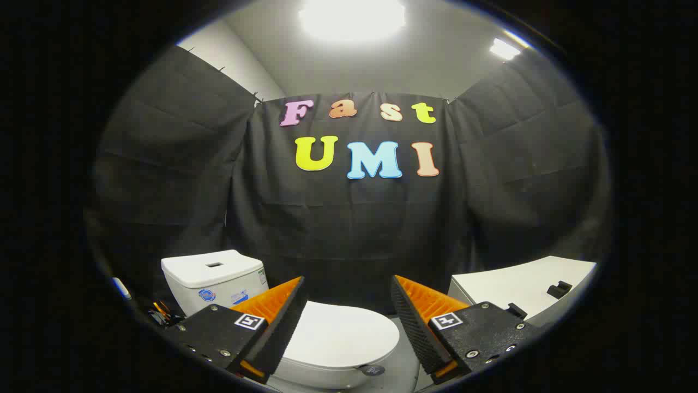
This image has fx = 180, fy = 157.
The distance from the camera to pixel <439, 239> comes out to 107.0 centimetres.
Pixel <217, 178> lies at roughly 94.2 centimetres from the camera.
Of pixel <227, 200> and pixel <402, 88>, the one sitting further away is pixel <402, 88>.
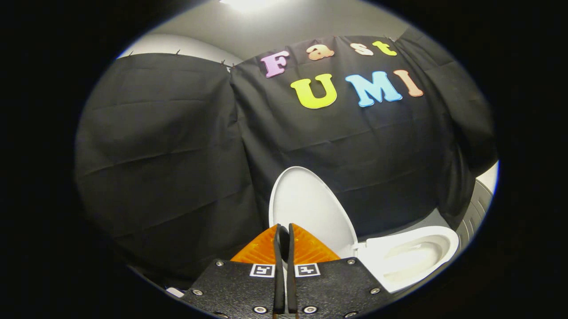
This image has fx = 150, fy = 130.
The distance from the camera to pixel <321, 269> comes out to 6.5 centimetres.
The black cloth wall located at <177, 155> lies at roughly 60.0 centimetres from the camera.
